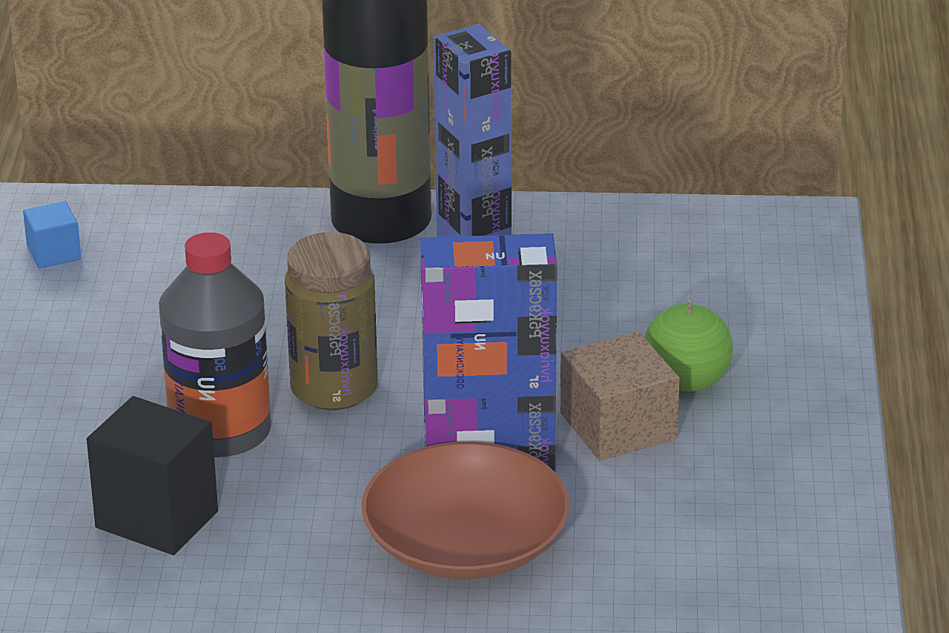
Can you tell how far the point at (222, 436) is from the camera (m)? 2.1
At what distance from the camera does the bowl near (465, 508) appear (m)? 2.0
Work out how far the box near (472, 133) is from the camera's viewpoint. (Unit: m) 2.2
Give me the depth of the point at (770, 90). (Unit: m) 2.7
